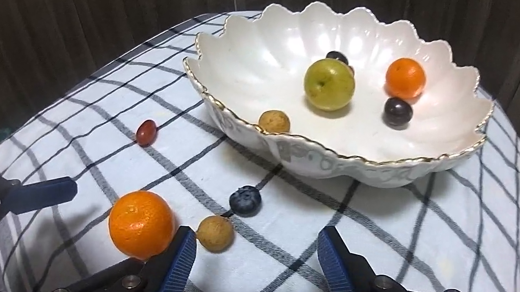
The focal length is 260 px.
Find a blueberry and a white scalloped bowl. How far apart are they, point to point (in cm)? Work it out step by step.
Blueberry: at (244, 202), depth ≈ 17.2 cm
White scalloped bowl: at (247, 72), depth ≈ 27.6 cm
Difference in the image plane ≈ 12.5 cm
Depth difference = 27.6 - 17.2 = 10.4 cm
Distance = √(difference in the image plane² + depth difference²) = √(12.5² + 10.4²) = 16.3 cm
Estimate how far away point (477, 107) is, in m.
0.159
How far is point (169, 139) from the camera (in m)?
0.233
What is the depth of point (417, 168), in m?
0.115
